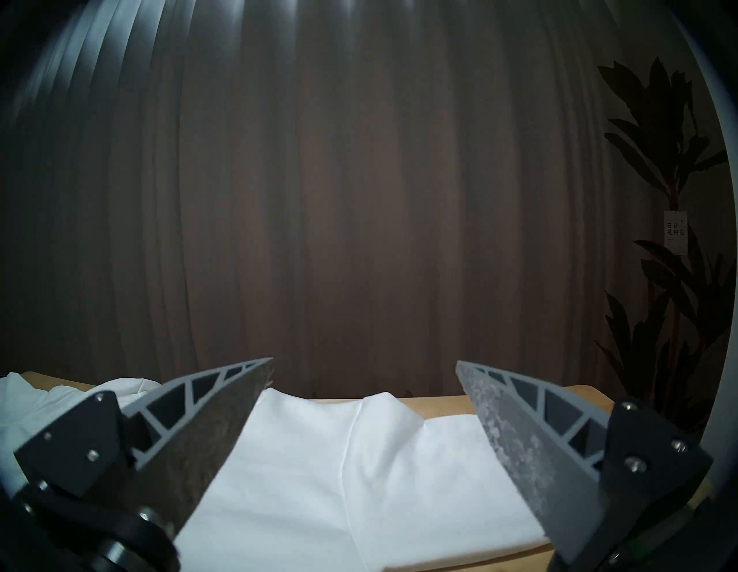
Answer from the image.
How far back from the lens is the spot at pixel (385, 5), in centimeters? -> roughly 86.8 centimeters
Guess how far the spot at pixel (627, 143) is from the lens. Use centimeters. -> roughly 70.2 centimeters
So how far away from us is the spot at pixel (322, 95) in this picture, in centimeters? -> roughly 93.0 centimeters
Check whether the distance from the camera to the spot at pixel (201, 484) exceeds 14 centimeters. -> no
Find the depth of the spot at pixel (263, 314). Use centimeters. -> roughly 101.2 centimeters
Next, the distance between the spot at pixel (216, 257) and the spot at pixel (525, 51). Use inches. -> roughly 53.4 inches
